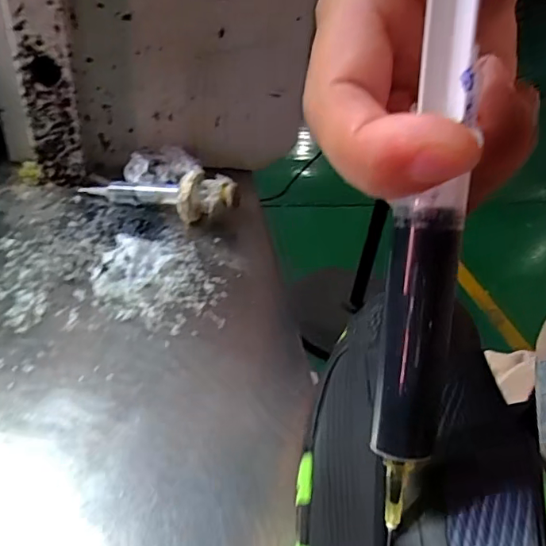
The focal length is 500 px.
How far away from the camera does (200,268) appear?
37.9 cm

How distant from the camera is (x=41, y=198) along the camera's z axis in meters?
0.437

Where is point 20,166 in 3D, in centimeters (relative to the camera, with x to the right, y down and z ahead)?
(-23.0, -9.6, 47.3)

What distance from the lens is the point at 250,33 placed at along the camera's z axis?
0.458 meters

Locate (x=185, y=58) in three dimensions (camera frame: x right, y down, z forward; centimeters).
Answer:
(-7.6, -18.6, 45.5)

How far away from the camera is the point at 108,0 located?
1.373 feet

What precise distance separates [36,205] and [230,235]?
0.161 metres

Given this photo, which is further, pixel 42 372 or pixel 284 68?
pixel 284 68

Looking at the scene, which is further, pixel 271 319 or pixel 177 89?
pixel 177 89

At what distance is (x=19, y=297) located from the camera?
1.090 feet

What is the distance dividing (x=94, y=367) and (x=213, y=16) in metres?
0.318

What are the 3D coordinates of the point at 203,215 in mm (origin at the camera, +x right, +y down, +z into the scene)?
(-59, -48, 431)

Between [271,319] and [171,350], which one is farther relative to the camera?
[271,319]

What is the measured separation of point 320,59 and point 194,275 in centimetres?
26.0

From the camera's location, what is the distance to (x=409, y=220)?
0.377ft

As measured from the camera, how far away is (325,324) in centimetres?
33.8

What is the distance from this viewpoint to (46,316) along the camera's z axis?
1.049 feet

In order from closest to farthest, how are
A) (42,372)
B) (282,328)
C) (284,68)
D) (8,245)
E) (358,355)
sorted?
(358,355)
(42,372)
(282,328)
(8,245)
(284,68)

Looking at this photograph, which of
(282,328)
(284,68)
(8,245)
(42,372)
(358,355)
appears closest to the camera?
(358,355)

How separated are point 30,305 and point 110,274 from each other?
0.054m

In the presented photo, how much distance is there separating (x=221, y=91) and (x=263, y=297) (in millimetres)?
220

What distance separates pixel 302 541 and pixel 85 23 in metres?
0.428

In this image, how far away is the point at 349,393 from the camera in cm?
16.0
